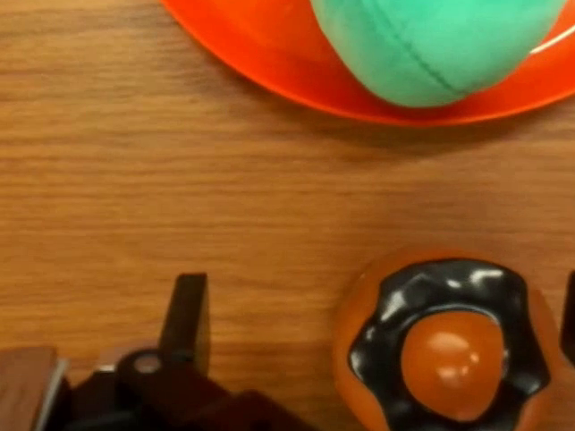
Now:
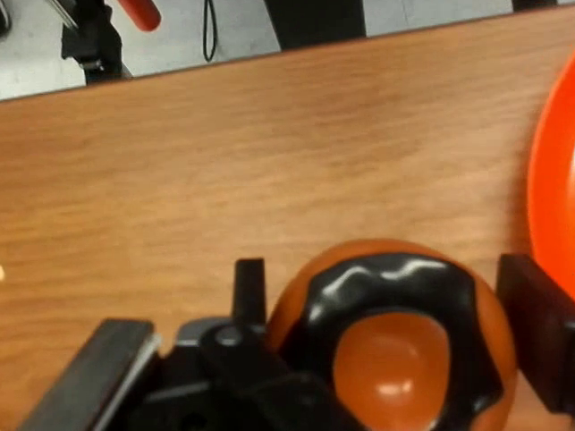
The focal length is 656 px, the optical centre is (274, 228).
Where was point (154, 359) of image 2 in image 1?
on the gripper
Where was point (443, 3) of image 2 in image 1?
out of view
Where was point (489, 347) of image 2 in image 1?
moved
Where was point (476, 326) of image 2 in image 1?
moved
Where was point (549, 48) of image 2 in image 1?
out of view
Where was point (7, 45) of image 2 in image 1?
out of view
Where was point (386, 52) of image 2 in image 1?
out of view
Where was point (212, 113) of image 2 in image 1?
out of view
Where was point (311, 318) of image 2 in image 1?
moved
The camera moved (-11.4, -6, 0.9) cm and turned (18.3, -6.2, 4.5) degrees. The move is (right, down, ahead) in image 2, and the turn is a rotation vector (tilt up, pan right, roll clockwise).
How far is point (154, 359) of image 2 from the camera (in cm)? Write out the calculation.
Same point in image 1: it moves with the camera, so can't triangulate
Depth by eye: about 11.8 cm
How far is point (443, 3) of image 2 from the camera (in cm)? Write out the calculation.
Same point in image 1: out of view, so can't triangulate
Depth by eye: about 105.4 cm
